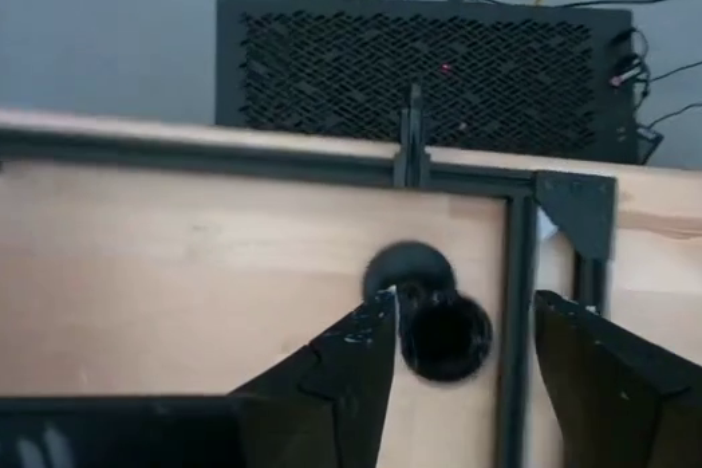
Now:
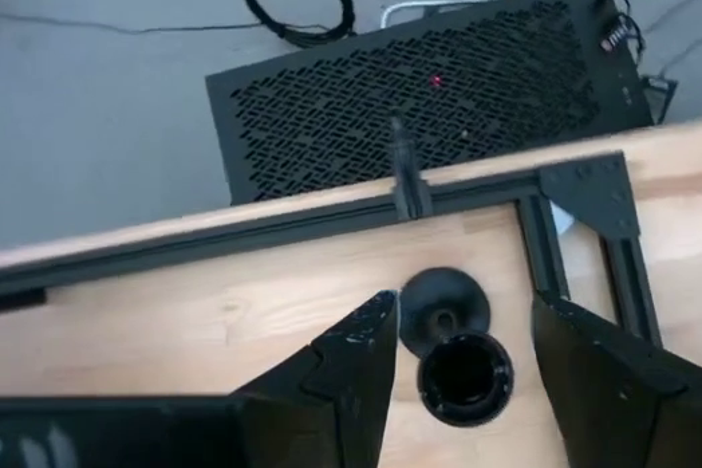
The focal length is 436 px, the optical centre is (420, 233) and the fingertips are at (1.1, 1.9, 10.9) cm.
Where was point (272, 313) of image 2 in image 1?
[239, 244]
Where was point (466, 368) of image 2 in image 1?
[444, 333]
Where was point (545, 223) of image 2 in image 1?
[530, 226]
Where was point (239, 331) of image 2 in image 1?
[201, 254]
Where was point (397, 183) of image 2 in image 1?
[401, 148]
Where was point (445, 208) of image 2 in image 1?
[440, 186]
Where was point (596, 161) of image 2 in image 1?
[591, 181]
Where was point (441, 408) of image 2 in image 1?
[416, 363]
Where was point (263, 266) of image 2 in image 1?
[242, 195]
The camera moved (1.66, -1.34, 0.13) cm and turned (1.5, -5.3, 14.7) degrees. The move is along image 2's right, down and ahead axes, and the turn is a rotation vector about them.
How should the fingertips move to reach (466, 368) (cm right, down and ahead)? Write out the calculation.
Same point in image 1: (444, 333)
Lens distortion: small
With the camera's turn undone = (444, 333) rotated by (-1.5, 5.3, -14.7) degrees = (511, 331)
Disparity in x = 511 - 466 = 45 px
Pixels from centre = 511 - 420 = 91 px
Depth = (focal length * move right - pixels from centre * move ahead) / disparity = (436 * 1.66 - 91 * 0.13) / 45 = (723.76 - 11.83) / 45 = 711.93 / 45 = 15.8 cm
Right of the camera = (x - centre x) * depth / focal length = (466 - 420) * 15.8 / 436 = 1.7 cm
Down from the camera = (y - centre y) * depth / focal length = (368 - 233) * 15.8 / 436 = 4.9 cm
Offset = (right, down, depth) - fingertips = (1.7, 4.9, 15.8) - (1.1, 1.9, 10.9) = (0.6, 3.0, 4.9) cm
If I closed now, would that point be between the fingertips? no
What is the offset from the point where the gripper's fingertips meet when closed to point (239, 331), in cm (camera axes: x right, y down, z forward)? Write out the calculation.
Same point in image 1: (201, 254)
Lens distortion: small
With the camera's turn undone = (201, 254) rotated by (-1.5, 5.3, -14.7) degrees = (262, 312)
Disparity in x = 262 - 239 = 23 px
Pixels from centre = 262 - 420 = -158 px
Depth = (focal length * move right - pixels from centre * move ahead) / disparity = (436 * 1.66 - (-158) * 0.13) / 23 = (723.76 - (-20.54)) / 23 = 744.3 / 23 = 32.4 cm
Right of the camera = (x - centre x) * depth / focal length = (239 - 420) * 32.4 / 436 = -13.5 cm
Down from the camera = (y - centre y) * depth / focal length = (331 - 233) * 32.4 / 436 = 7.3 cm
Offset = (right, down, depth) - fingertips = (-13.5, 7.3, 32.4) - (1.1, 1.9, 10.9) = (-14.6, 5.4, 21.5) cm
If I closed now, would that point be between the fingertips? no
